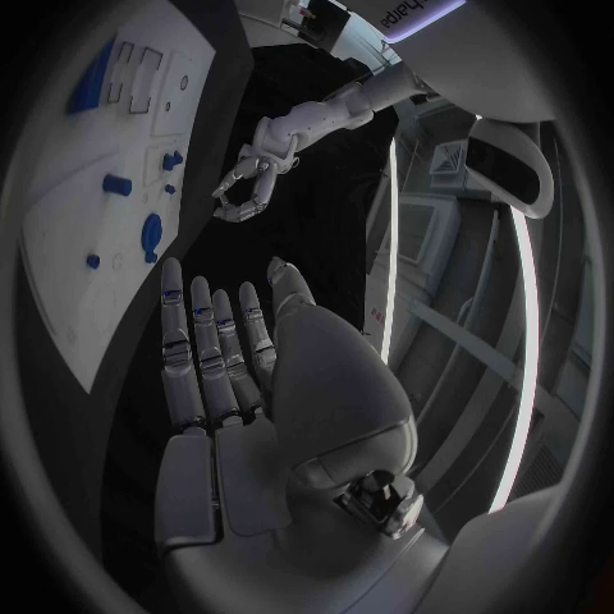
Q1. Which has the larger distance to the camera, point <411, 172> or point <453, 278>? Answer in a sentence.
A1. Ranking point <411, 172> and point <453, 278> by depth, the farther comes out as point <411, 172>.

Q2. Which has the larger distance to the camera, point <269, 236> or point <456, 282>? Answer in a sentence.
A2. Ranking point <269, 236> and point <456, 282> by depth, the farther comes out as point <456, 282>.

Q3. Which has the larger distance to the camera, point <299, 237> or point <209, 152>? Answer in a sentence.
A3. Ranking point <299, 237> and point <209, 152> by depth, the farther comes out as point <299, 237>.

